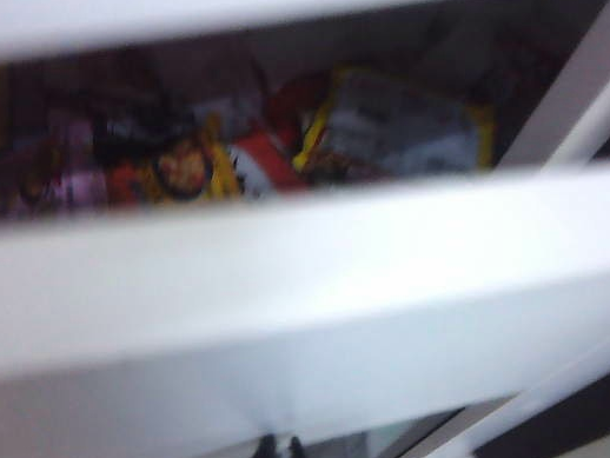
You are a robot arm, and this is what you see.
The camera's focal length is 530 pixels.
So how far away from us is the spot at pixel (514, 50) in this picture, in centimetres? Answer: 61.8
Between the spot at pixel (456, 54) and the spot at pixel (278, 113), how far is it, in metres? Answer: 0.220
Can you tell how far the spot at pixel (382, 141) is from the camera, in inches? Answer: 19.4
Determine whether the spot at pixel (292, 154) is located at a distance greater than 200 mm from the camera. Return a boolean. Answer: True
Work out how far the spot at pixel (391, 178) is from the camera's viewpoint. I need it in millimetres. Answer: 478
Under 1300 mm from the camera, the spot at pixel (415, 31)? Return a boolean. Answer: True
